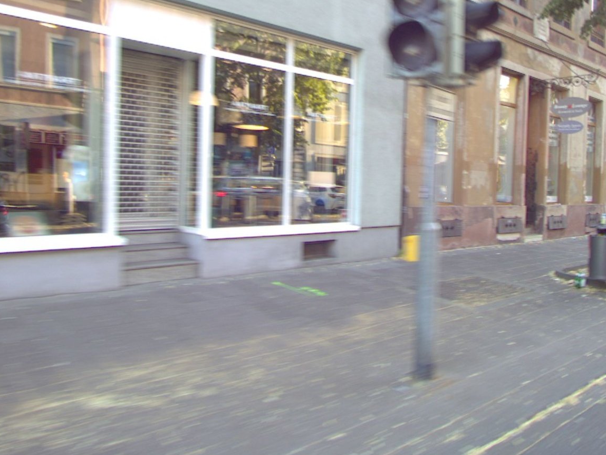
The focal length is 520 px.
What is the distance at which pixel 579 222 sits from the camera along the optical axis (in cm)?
1444

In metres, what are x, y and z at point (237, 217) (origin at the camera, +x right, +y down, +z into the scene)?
(-1.14, -0.16, 8.95)

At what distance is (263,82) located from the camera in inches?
442

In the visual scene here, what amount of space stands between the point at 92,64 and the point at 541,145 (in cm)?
1100

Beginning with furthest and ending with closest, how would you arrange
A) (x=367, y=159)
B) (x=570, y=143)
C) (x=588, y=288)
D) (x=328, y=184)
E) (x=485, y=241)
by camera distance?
(x=570, y=143), (x=485, y=241), (x=328, y=184), (x=367, y=159), (x=588, y=288)

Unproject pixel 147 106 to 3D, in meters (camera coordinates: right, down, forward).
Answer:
(-2.00, -1.49, 6.56)

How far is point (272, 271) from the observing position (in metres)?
7.16

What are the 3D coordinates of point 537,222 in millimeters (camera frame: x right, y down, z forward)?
(5582, -124, 12711)

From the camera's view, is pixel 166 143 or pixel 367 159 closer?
pixel 166 143

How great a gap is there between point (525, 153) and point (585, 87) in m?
3.75

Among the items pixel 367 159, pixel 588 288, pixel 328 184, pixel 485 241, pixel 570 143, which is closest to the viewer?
pixel 588 288

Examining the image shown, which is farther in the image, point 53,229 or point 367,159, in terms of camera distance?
point 367,159

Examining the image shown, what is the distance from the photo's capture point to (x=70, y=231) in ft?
19.1

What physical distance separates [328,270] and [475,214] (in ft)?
15.7

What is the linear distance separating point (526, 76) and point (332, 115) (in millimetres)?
6267

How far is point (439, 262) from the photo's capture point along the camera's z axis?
8.79m

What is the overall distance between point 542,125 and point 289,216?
8.12 metres

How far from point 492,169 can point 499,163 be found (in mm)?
263

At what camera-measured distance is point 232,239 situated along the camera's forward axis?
268 inches

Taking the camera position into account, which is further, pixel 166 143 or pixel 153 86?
pixel 166 143

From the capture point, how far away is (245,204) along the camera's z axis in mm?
9557

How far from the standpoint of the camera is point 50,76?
17.1 feet

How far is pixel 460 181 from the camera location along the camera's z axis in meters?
10.7
